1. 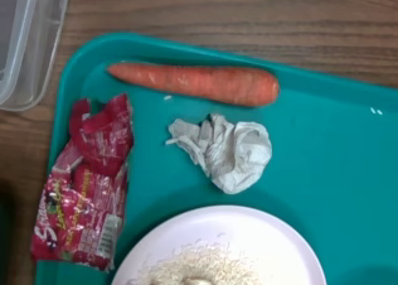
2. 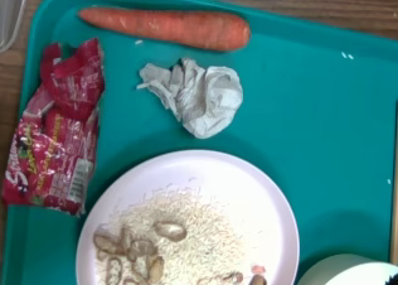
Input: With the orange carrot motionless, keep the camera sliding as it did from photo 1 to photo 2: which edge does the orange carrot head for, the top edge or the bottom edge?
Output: the top edge
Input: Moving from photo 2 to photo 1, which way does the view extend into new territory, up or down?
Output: up
